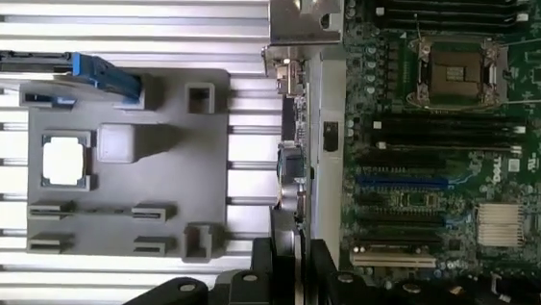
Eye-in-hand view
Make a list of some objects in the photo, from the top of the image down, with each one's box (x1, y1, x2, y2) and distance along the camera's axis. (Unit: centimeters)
- gray plastic tray: [21, 69, 230, 261], 41.1 cm
- white plastic cube: [97, 123, 138, 164], 27.2 cm
- silver heat sink: [478, 203, 524, 247], 38.8 cm

